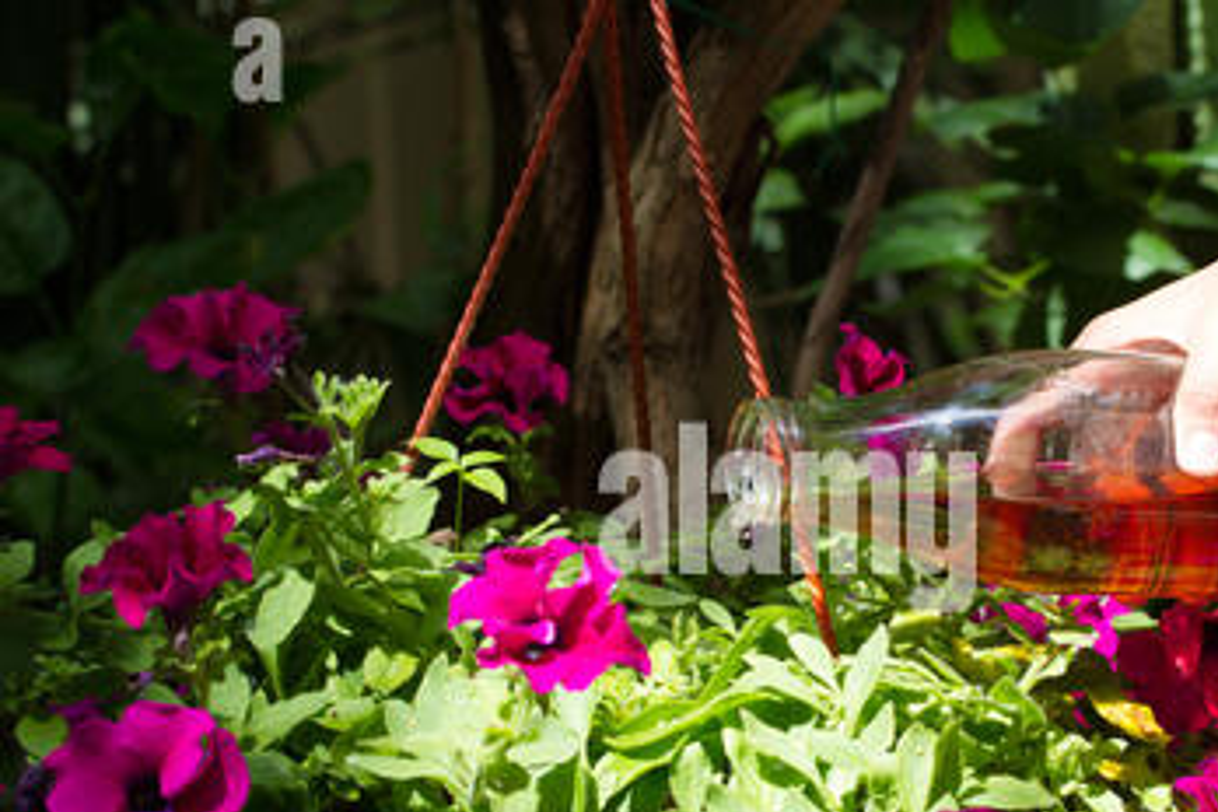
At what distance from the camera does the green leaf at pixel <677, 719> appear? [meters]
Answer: 0.800 m
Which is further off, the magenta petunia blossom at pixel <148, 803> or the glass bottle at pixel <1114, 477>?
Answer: the glass bottle
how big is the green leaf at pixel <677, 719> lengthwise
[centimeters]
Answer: 5.5 cm
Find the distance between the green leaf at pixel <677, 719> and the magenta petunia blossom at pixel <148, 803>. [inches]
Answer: 6.8 in
